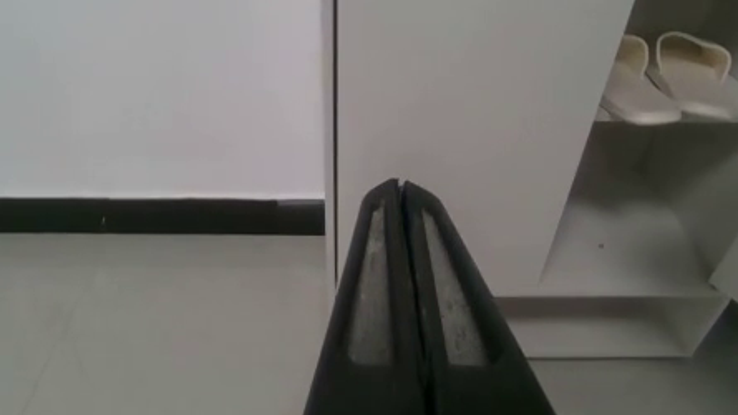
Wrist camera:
farther of the bottom shelf at (x=624, y=256) and pixel (x=186, y=161) = pixel (x=186, y=161)
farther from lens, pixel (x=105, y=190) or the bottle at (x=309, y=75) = Can't see any bottle
pixel (x=160, y=311) camera range (cm) = 80
